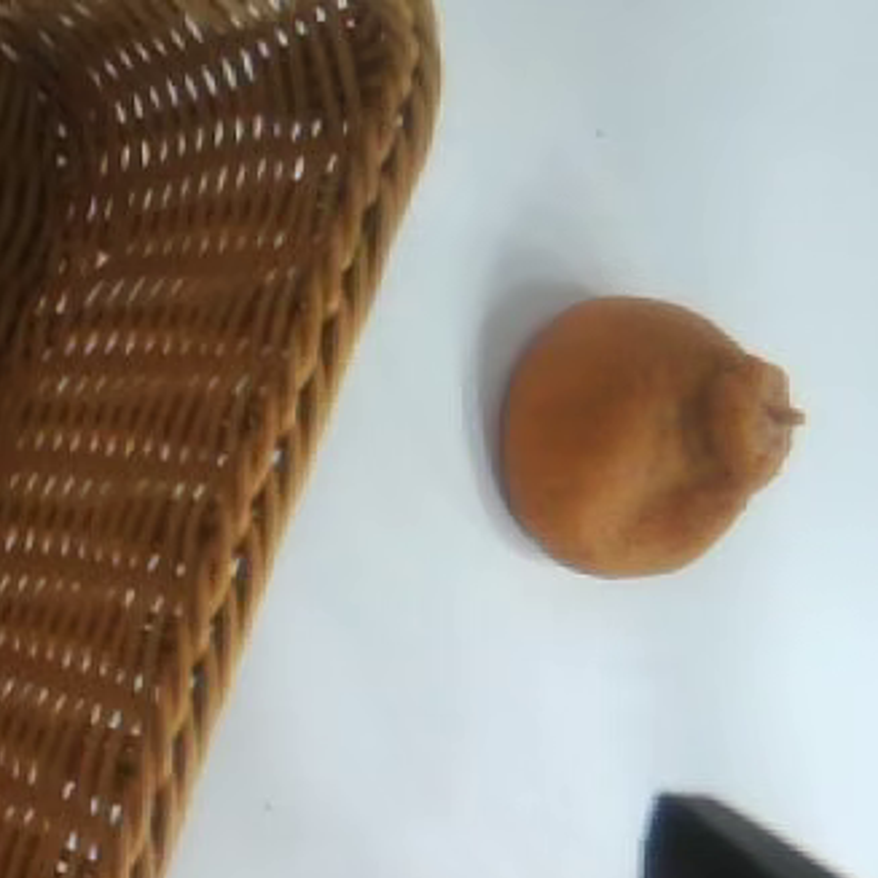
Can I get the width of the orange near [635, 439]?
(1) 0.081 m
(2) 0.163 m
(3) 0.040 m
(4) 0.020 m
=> 1
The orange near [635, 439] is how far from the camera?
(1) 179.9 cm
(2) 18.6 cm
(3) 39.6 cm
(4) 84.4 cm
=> 3
